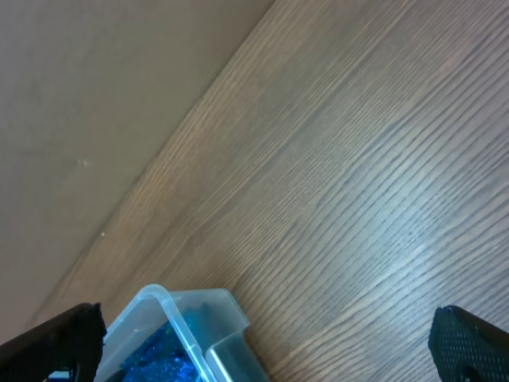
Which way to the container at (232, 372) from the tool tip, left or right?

left

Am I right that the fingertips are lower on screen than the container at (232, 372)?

no

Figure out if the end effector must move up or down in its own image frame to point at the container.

down

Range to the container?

39.0cm

